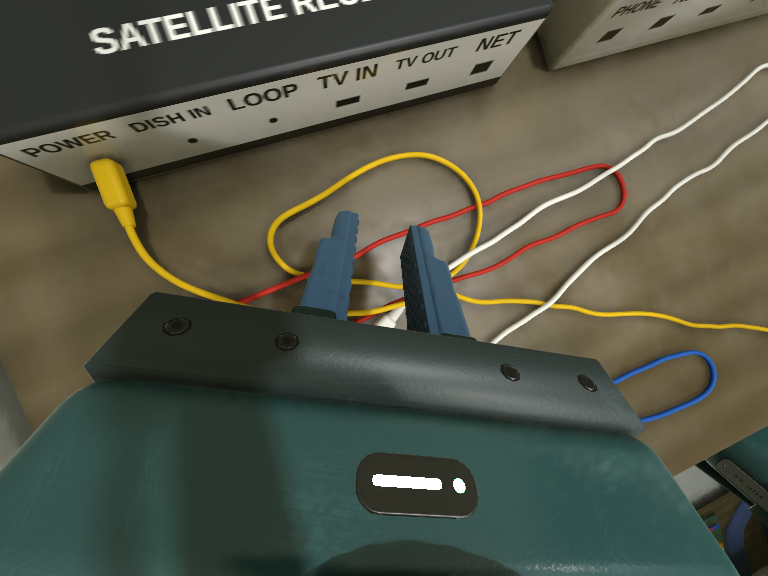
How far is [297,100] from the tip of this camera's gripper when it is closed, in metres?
0.096

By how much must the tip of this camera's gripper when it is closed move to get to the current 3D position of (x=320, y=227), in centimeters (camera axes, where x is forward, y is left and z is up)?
(6.0, 4.5, 1.7)

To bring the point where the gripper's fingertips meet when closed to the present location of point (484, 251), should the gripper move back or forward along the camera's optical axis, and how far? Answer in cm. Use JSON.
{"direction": "forward", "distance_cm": 8.0}

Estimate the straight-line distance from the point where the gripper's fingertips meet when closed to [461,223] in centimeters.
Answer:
10.2

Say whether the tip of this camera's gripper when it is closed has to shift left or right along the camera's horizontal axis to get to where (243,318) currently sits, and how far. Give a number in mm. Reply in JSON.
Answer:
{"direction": "left", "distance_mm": 28}

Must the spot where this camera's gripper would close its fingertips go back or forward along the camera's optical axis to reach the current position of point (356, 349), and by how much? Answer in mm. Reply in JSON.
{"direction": "back", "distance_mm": 89}

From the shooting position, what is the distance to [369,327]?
0.221 feet

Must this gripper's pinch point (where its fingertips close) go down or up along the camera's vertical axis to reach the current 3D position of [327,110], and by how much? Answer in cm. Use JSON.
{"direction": "up", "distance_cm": 8.7}

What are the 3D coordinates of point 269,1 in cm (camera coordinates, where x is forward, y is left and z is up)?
(14.2, 5.6, 14.1)

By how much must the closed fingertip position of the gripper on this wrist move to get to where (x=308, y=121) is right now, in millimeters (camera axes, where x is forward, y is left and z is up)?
(40, 48, 83)

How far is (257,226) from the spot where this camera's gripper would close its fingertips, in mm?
104

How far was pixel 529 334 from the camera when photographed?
0.236 meters

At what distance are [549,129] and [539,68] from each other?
5.0cm

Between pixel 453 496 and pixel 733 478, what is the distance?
77.5 cm

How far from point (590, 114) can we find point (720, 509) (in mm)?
1818

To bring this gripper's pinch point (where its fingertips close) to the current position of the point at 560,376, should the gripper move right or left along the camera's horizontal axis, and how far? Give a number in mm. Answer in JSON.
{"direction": "right", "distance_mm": 44}

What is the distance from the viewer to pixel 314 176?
0.687ft

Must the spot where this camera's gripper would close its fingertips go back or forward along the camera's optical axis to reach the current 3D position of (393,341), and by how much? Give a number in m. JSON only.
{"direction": "back", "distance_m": 0.084}

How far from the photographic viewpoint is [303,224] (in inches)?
8.20

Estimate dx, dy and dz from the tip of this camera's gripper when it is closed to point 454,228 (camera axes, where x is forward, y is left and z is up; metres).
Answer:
(0.076, -0.057, 0.019)
